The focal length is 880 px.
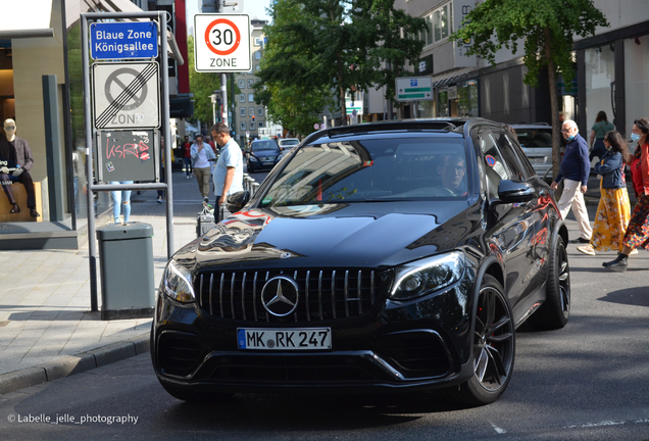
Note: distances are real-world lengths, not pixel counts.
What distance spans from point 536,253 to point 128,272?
369cm

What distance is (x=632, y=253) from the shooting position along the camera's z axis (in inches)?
453

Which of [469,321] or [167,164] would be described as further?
[167,164]

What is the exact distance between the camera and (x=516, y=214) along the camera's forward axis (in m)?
6.05

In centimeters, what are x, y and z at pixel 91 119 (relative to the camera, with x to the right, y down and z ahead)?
(-236, -102, 888)

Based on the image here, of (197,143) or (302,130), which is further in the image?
(302,130)

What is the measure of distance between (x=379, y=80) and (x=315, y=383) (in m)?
33.2

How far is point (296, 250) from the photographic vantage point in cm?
461

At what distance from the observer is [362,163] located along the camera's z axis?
5949 mm

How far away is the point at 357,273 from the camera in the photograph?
4.38m

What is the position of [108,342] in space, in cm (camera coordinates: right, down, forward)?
(-174, 98, 707)

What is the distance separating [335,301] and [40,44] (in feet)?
36.5

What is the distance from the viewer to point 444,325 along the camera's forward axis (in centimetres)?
439

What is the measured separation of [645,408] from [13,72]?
12.3 m

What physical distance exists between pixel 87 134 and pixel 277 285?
4.24 m

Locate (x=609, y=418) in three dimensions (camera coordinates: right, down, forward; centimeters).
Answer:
(150, 104, 461)

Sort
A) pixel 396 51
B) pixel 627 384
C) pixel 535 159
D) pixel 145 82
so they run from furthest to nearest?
pixel 396 51 → pixel 535 159 → pixel 145 82 → pixel 627 384

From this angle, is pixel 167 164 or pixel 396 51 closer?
pixel 167 164

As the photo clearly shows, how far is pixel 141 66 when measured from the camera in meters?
8.32

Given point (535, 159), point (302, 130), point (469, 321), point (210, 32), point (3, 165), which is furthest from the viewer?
point (302, 130)

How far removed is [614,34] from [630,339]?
2046 centimetres

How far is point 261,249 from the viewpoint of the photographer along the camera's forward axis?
4734mm

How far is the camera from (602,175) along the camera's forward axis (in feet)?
36.2
